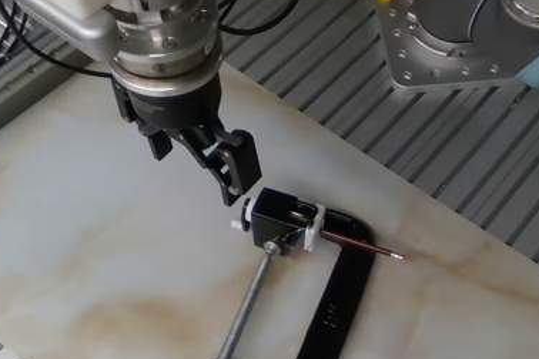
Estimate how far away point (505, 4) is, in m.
0.850
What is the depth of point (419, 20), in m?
1.010
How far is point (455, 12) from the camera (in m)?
0.931
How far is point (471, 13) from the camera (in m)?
0.912
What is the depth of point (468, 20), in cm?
92.1
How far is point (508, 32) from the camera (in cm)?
86.9
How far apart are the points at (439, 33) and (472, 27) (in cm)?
7.4
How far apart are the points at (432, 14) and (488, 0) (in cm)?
10.0
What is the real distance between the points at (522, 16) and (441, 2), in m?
0.148
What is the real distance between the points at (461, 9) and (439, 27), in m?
0.061
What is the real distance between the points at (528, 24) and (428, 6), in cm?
18.3
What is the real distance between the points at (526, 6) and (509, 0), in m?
0.029
